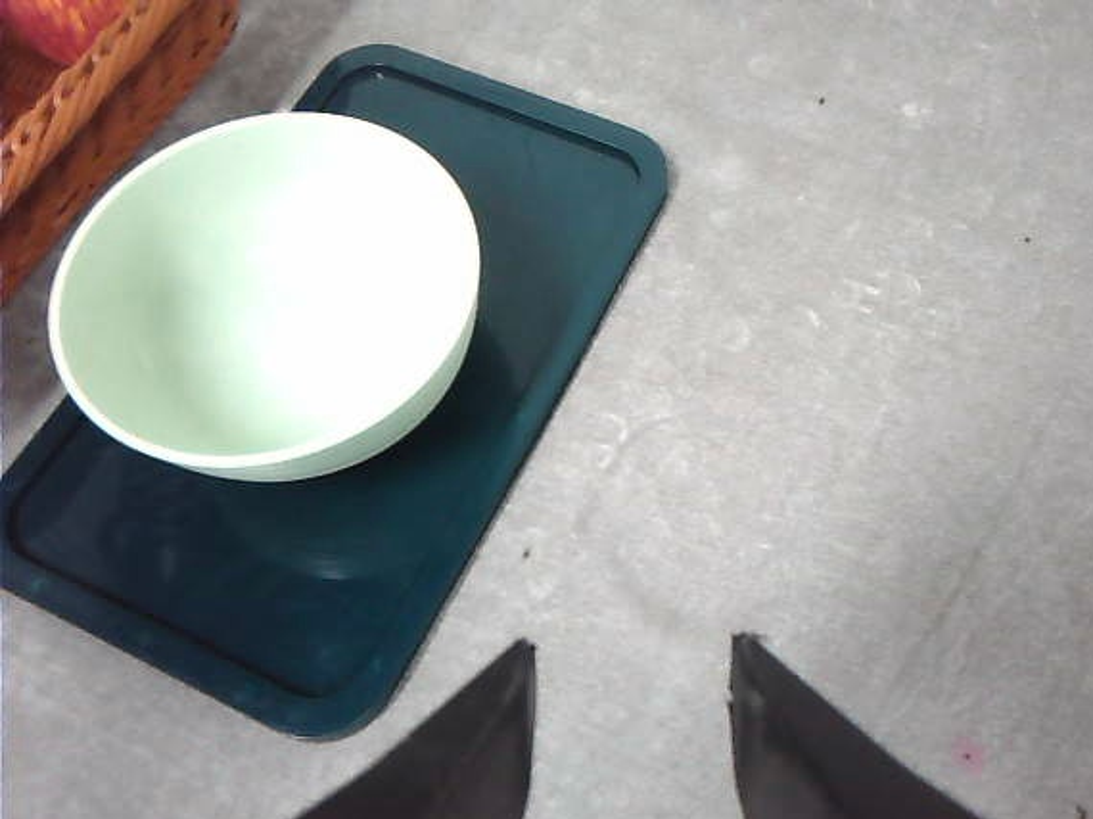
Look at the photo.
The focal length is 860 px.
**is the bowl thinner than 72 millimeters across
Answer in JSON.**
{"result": false}

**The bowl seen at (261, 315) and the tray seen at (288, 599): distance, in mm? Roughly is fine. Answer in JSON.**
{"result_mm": 109}

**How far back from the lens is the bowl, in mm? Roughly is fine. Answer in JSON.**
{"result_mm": 328}

